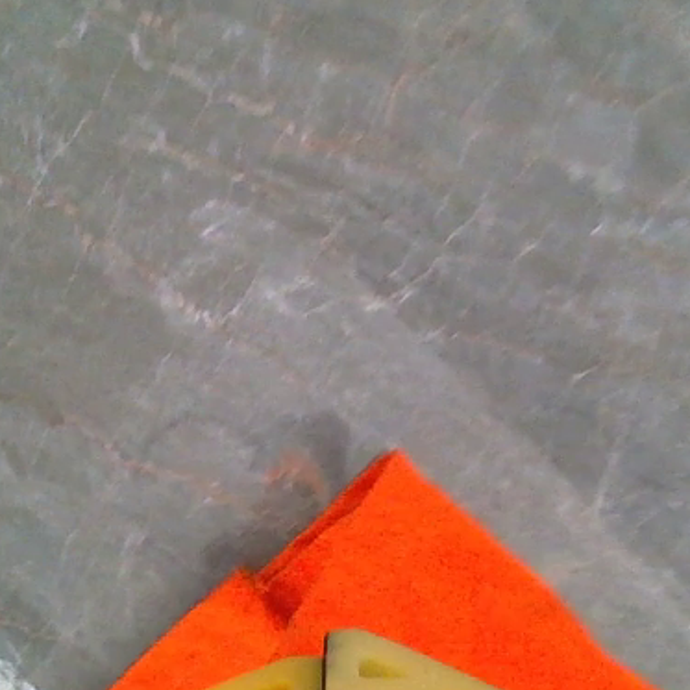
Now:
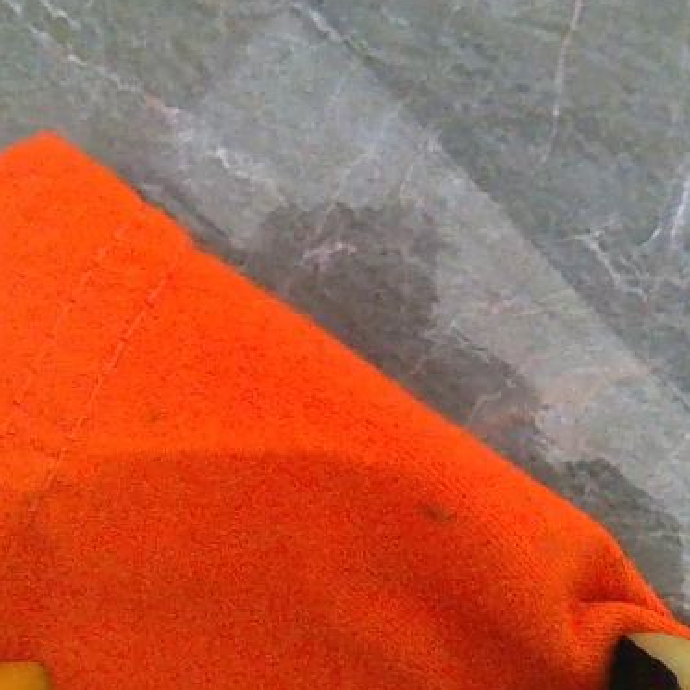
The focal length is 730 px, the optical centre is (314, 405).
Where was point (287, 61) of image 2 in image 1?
[439, 431]
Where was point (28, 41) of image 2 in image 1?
[337, 415]
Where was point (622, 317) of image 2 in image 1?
[572, 542]
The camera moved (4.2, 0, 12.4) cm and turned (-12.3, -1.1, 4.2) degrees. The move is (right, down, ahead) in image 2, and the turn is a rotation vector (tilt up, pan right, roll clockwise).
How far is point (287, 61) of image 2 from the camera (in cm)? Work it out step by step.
Same point in image 1: (439, 431)
Lens distortion: small
With the camera's turn undone = (439, 431) rotated by (12.3, 1.1, -4.2) degrees = (452, 263)
Disparity in y = 263 - 61 = 202 px
Pixels from centre = 263 - 405 = -142 px
Depth = (focal length × move down - pixels from centre × move ahead) / disparity = (730 × 0 - (-142) × 12.4) / 202 = (0 - (-1760.8)) / 202 = 1760.8 / 202 = 8.7 cm
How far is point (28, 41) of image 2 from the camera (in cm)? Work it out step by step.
Same point in image 1: (337, 415)
Lens distortion: small
With the camera's turn undone = (337, 415) rotated by (12.3, 1.1, -4.2) degrees = (347, 254)
Disparity in x = 347 - 28 = 319 px
Pixels from centre = 347 - 314 = 33 px
Depth = (focal length × move right - pixels from centre × move ahead) / disparity = (730 × 4.2 - 33 × 12.4) / 319 = (3066 - 409.2) / 319 = 2656.8 / 319 = 8.3 cm
